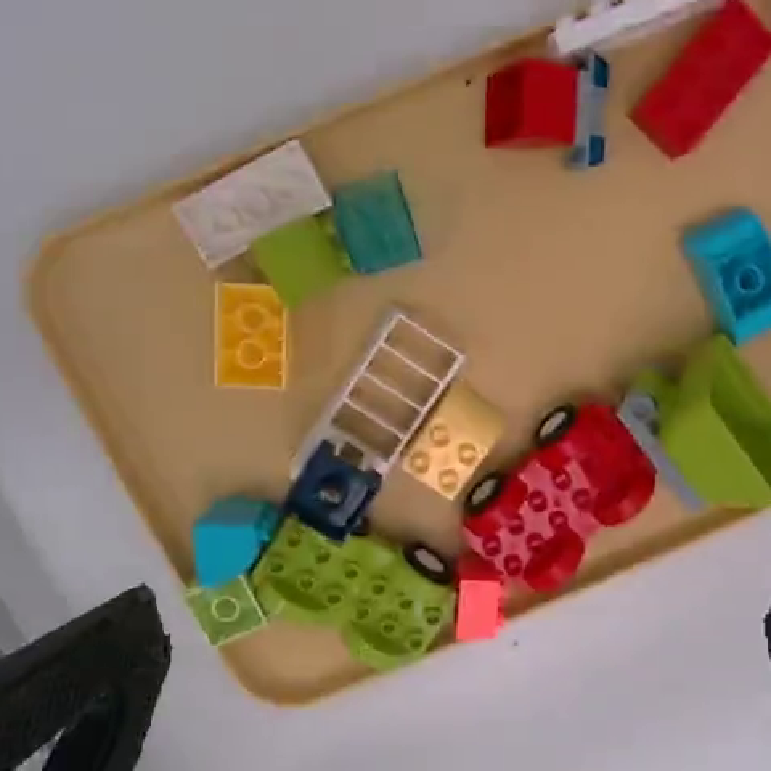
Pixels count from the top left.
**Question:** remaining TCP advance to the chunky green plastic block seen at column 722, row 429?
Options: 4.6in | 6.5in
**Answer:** 6.5in

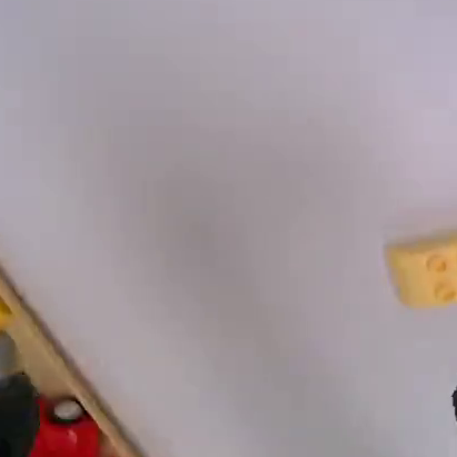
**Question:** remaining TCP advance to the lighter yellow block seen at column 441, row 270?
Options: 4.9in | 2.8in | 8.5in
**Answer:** 4.9in

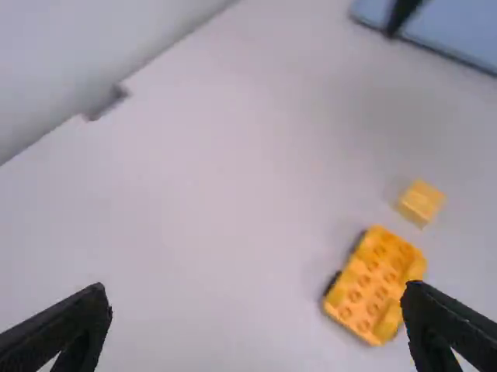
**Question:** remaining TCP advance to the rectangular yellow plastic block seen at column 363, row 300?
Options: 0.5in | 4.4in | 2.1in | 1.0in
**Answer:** 4.4in

